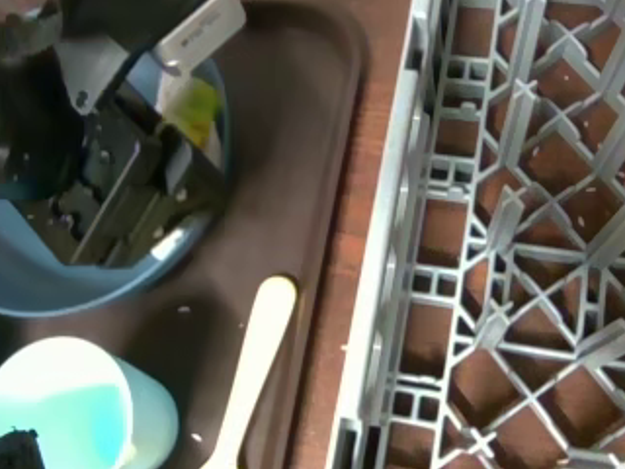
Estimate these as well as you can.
How far back from the lens is the spot at pixel (258, 444)? Use a full sentence. In camera coordinates, the spot at pixel (258, 444) has a depth of 0.344 m.
Tell me the distance between the camera and the spot at pixel (399, 20). Use a full sentence. The spot at pixel (399, 20) lies at roughly 0.418 m from the camera.
Pick the nearer of the spot at pixel (36, 145) and the spot at pixel (252, 280). Use a full sentence. Of the two, the spot at pixel (36, 145) and the spot at pixel (252, 280), the one nearest the camera is the spot at pixel (36, 145).
how far is the spot at pixel (36, 145) from the spot at pixel (258, 444) in real life
Use a full sentence. As the crow flies, the spot at pixel (258, 444) to the spot at pixel (36, 145) is 0.192 m.
Going by depth from the camera, is the spot at pixel (497, 8) the nearer one relative to the spot at pixel (405, 448)? no
